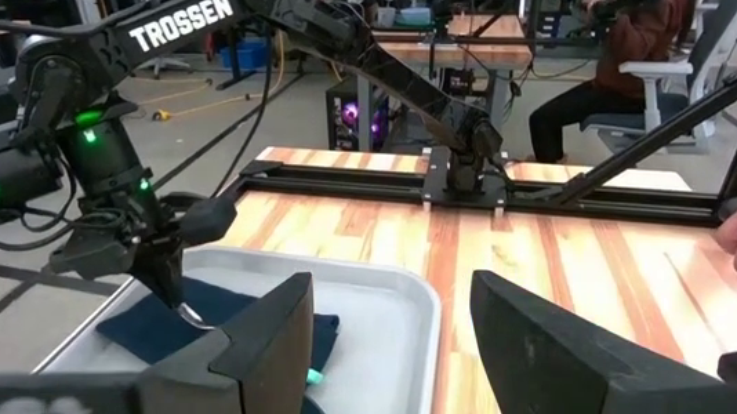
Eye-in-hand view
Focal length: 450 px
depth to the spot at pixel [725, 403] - 4.3 cm
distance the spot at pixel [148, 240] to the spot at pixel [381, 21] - 204.6 cm
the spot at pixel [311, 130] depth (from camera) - 329.0 cm
